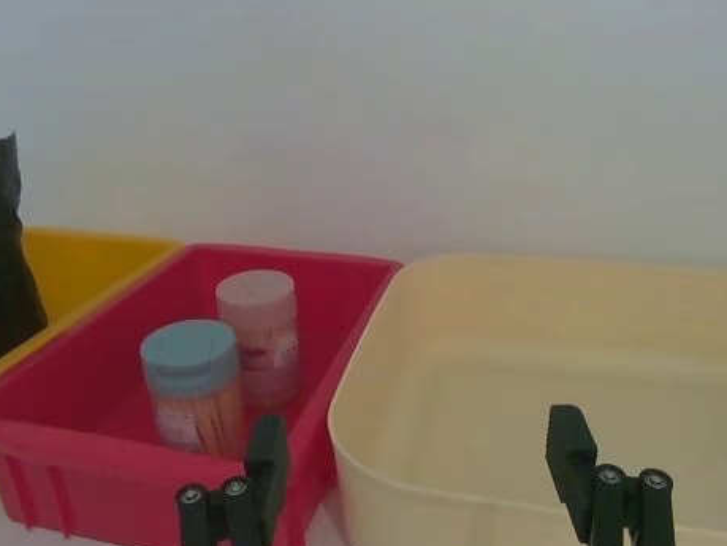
1. Compared with the point at (292, 269), is the cream tub at (422, 502) closer to the camera?
Yes.
2. What's the distance from my viewpoint to the point at (265, 203)? Reply in plain English.
The distance between the lens and the point at (265, 203) is 56.5 centimetres.
3. Quick one: depth of the point at (222, 227)? Reply in plain English.
The point at (222, 227) is at a depth of 58.5 centimetres.
4. From the camera, how far is the point at (699, 356)? Reply in plain English.
Relative to the camera, the point at (699, 356) sits at a depth of 44.4 centimetres.
5. Please determine how far apart the point at (699, 356) and the cream tub at (422, 502) are. Reply in plain English.
The Euclidean distance from the point at (699, 356) to the cream tub at (422, 502) measures 30.5 centimetres.
6. Need depth of the point at (678, 34) from the camera. Reply in plain English.
The distance from the camera to the point at (678, 34) is 44.1 centimetres.
7. From where this photo was taken, how far away is the point at (685, 41)? Reply in plain English.
The point at (685, 41) has a depth from the camera of 44.1 centimetres.
